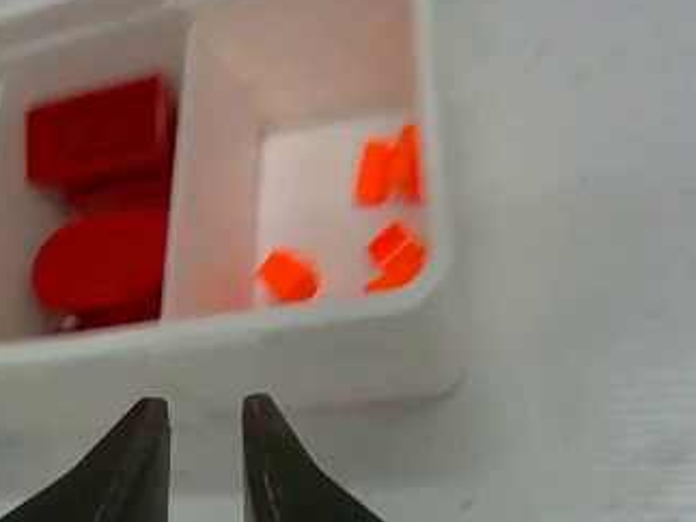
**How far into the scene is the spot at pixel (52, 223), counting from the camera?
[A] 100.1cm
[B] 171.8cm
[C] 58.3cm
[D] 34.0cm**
D

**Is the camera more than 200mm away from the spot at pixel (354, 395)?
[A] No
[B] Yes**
B

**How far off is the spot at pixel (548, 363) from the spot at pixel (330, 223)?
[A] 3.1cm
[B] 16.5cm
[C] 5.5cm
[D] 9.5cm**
D

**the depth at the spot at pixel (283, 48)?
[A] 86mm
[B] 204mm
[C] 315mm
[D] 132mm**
C

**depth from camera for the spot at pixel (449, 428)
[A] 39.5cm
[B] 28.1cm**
B

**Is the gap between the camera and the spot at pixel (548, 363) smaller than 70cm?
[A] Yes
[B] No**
A

